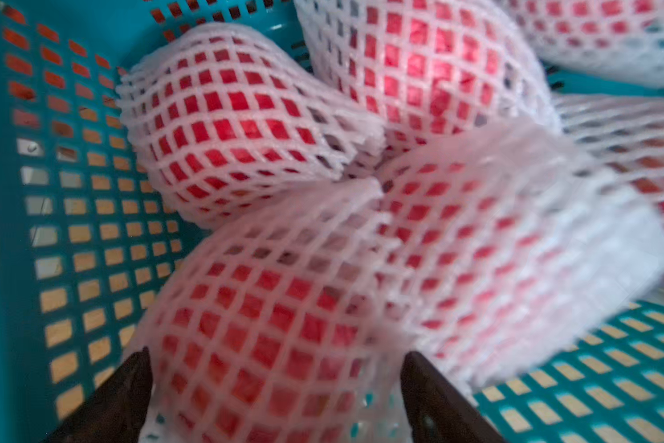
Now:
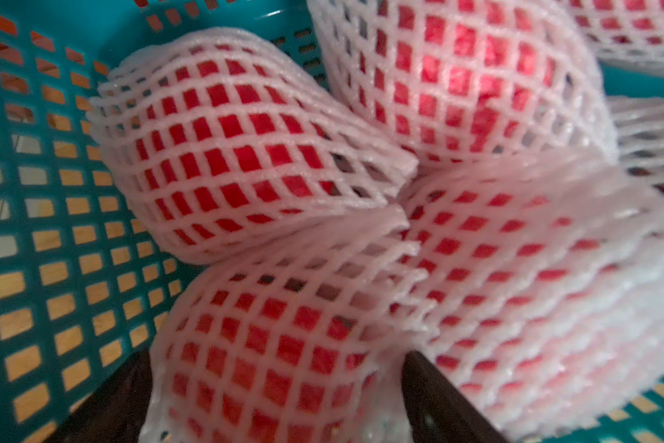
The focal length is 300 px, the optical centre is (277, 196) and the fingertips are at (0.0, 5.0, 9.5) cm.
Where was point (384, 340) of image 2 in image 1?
[372, 318]
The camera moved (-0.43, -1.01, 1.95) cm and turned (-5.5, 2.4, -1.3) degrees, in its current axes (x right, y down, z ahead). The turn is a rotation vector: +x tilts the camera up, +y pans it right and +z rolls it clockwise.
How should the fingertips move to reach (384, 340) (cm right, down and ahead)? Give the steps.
In image 1: (372, 318)
Lens distortion: small
Corrected for the turn = (372, 318) rotated by (5.5, -2.4, 1.3) degrees = (353, 286)
Shift in y = 286 - 340 = -54 px
Pixels from centre = 286 - 196 = 90 px
Depth = (focal length * move down - pixels from centre * move ahead) / shift = (300 * (-1.01) - 90 * 1.95) / (-54) = (-303 - 175.5) / (-54) = -478.5 / (-54) = 8.9 cm
Right of the camera: about 3.2 cm
Down from the camera: about 4.0 cm
From the fingertips = (right, down, depth) - fingertips = (3.2, 4.0, 8.9) - (0.0, 5.0, 9.5) = (3.2, -1.0, -0.6) cm
Between the fingers? maybe
